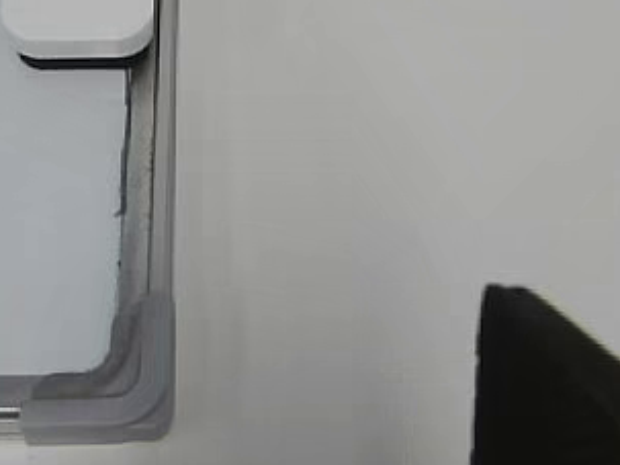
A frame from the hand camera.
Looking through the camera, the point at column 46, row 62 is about 41.3 centimeters away.
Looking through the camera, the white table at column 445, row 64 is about 43.5 centimeters away.
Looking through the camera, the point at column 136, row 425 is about 33.4 centimeters away.
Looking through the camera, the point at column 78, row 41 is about 40.2 centimeters away.
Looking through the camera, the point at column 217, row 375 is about 35.2 centimeters away.
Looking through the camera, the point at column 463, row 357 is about 36.5 centimeters away.
